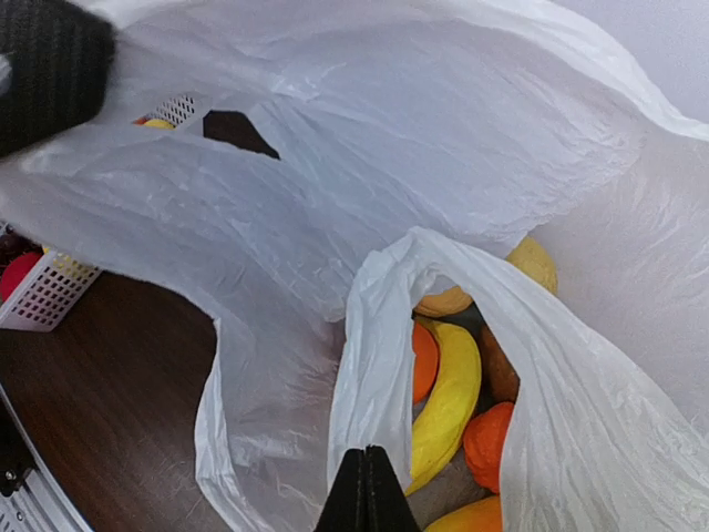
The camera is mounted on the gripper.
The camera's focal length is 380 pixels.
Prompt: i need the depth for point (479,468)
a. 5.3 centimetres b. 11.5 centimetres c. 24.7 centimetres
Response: c

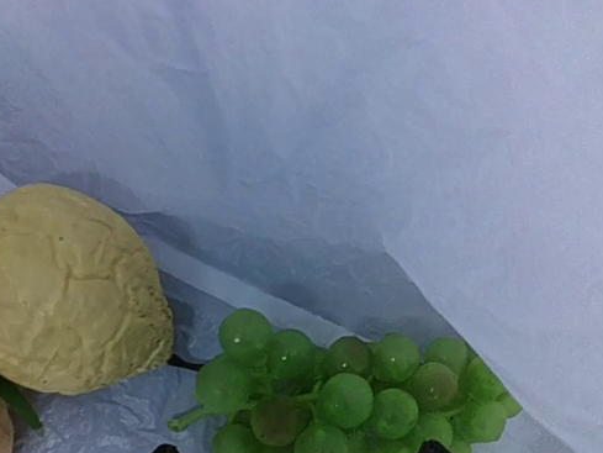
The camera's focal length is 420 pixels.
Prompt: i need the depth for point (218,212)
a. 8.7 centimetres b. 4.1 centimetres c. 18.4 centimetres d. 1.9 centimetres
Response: c

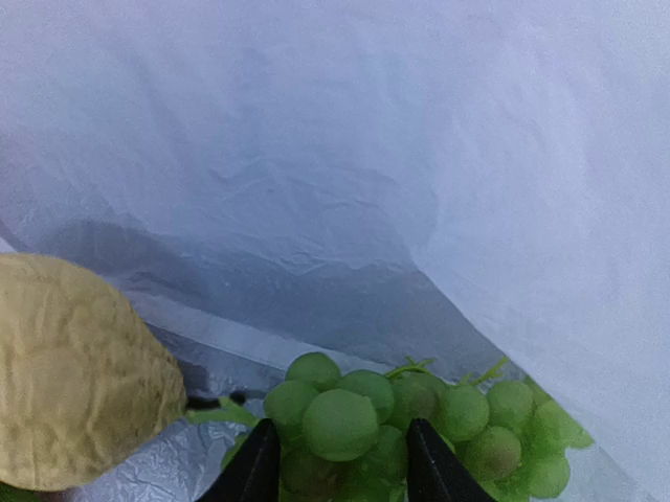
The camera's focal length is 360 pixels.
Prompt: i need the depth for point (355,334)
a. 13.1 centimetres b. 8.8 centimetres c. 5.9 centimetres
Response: a

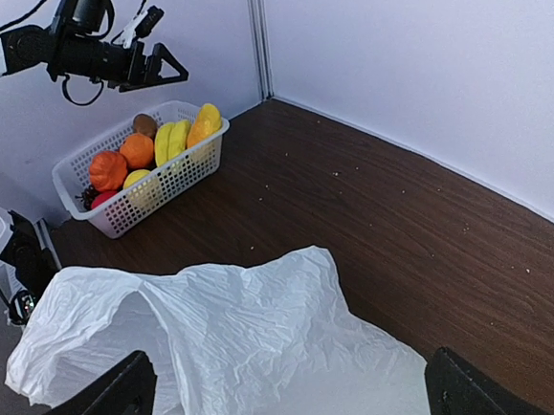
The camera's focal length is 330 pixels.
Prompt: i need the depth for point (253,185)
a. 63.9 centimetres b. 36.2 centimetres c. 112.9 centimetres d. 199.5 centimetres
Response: a

